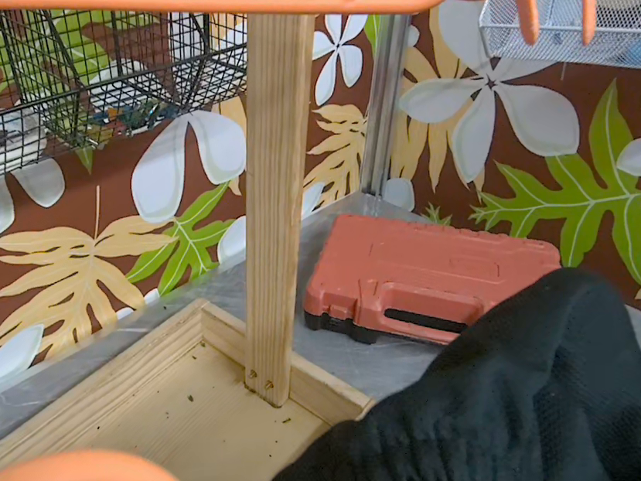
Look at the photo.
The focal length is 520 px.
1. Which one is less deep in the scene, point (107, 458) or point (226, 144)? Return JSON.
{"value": "point (107, 458)"}
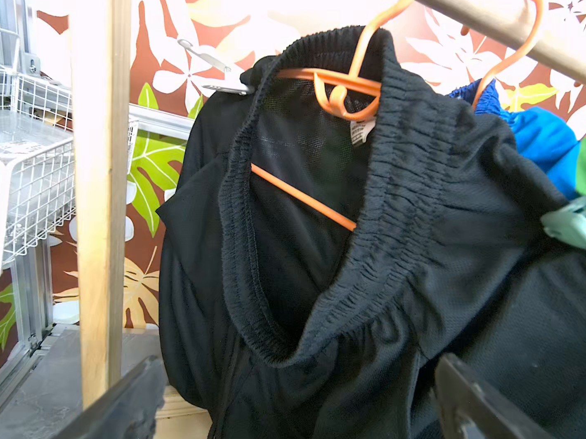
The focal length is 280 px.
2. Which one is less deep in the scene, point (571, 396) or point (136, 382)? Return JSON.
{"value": "point (136, 382)"}
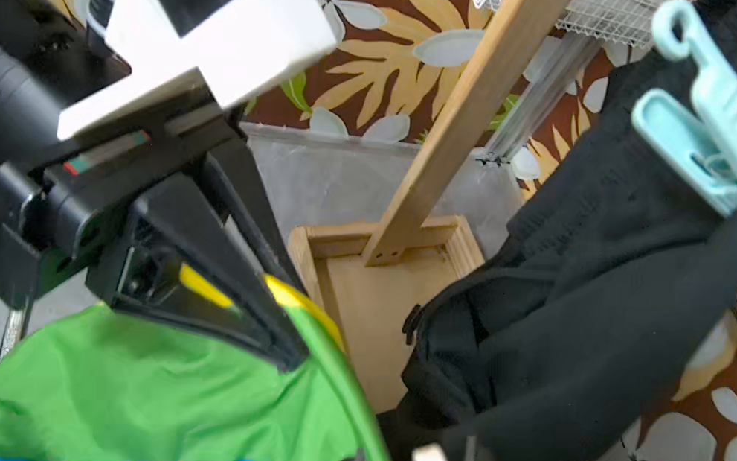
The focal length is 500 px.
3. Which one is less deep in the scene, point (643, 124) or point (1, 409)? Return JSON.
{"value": "point (643, 124)"}
